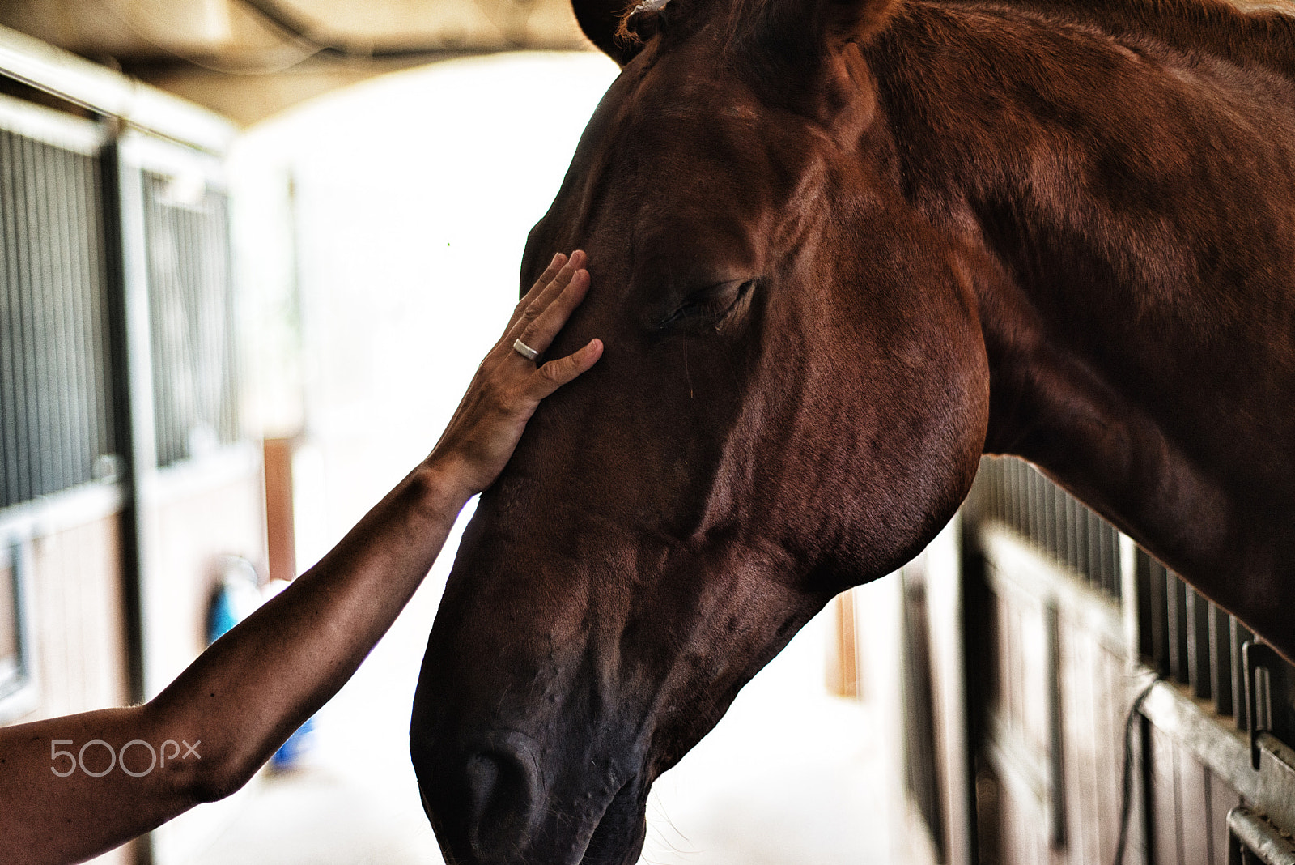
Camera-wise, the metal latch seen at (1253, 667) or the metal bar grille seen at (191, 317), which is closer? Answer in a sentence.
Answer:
For the metal latch seen at (1253, 667) versus the metal bar grille seen at (191, 317), closer to the camera is the metal latch.
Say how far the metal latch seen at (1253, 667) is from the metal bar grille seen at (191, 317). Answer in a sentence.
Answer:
As the crow flies, the metal latch seen at (1253, 667) to the metal bar grille seen at (191, 317) is 399.9 centimeters.
